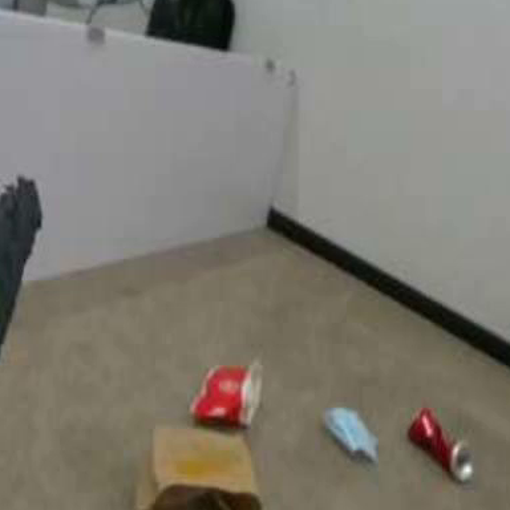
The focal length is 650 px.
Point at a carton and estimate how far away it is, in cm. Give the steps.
Pixel: (227, 395)
Edges: (198, 393), (259, 396)
Apparent size = √((259 - 198)² + (396 - 393)²) = 61 px
Physical size ≈ 10.6 cm
Depth = focal length · physical size / apparent size = 650 · 10.6 / 61 = 113.0 cm
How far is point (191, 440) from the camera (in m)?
0.884
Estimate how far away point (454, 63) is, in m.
1.779
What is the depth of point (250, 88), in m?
1.800
